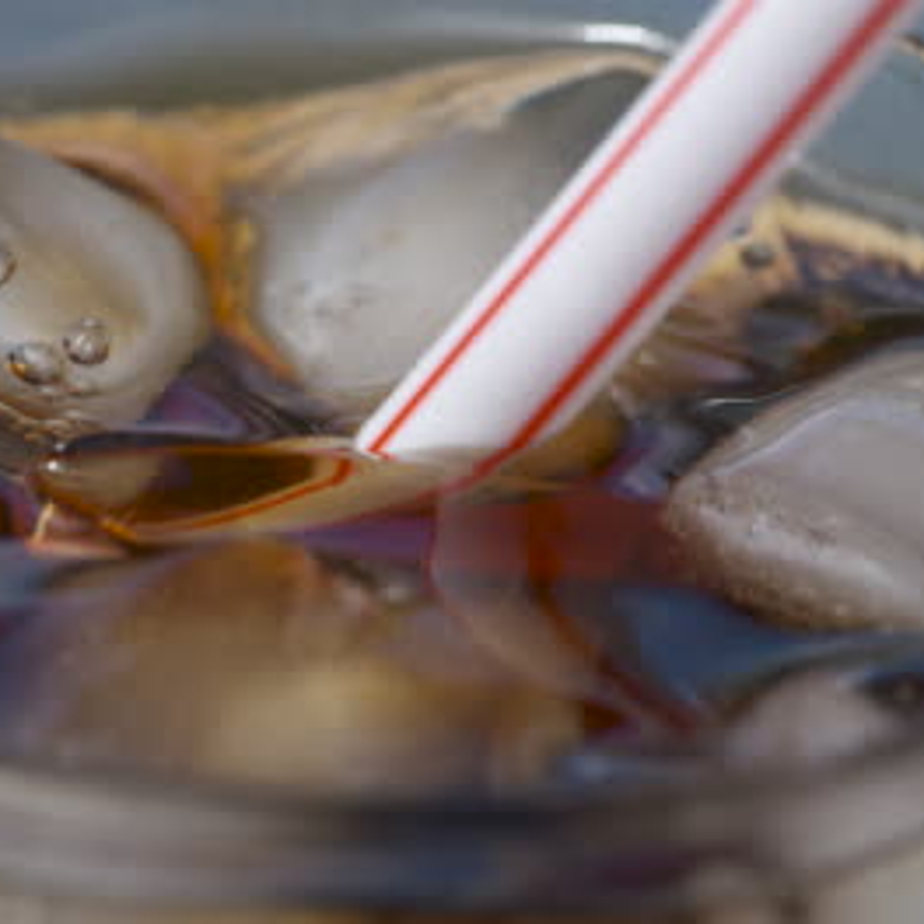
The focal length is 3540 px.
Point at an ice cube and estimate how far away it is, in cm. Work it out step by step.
Position in the image: (267, 684)
Edge pixels: (8, 656), (575, 712)
Apparent span = √((575 - 8)² + (712 - 656)²) = 570 px
Physical span ≈ 2.6 cm
Distance = focal length · physical span / apparent span = 3540 · 2.6 / 570 = 16.1 cm
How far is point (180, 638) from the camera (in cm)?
16.5
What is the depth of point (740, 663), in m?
0.176
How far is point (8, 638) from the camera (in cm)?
16.9
